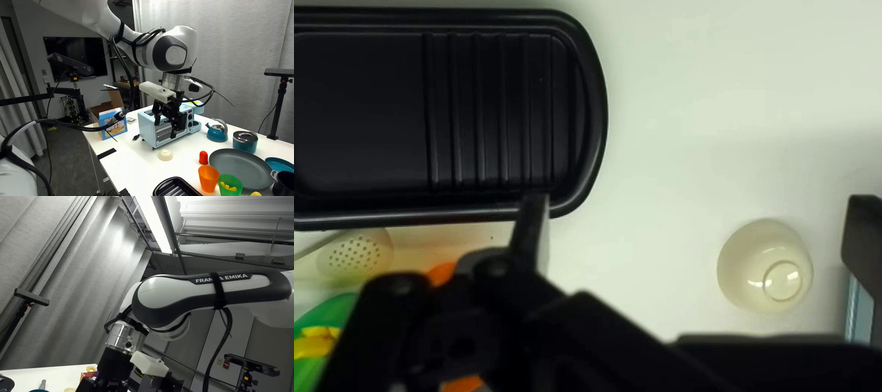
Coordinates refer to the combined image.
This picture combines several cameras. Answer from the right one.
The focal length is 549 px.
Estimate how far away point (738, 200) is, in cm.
46.1
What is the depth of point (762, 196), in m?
0.464
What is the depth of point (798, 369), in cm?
8.9
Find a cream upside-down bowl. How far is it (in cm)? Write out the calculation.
Location: (765, 264)
Opposite edges: (720, 289), (805, 247)
Size in the image = sqrt((805 - 720)^2 + (289 - 247)^2) = 95 px
Real size ≈ 7.8 cm
Distance = focal length * real size / size in the image = 549 * 7.8 / 95 = 45.1 cm
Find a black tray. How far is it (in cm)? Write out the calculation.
Location: (353, 112)
Opposite edges: (415, 8), (415, 225)
Size in the image = 225 - 8 = 217 px
Real size ≈ 15.4 cm
Distance = focal length * real size / size in the image = 549 * 15.4 / 217 = 39.0 cm
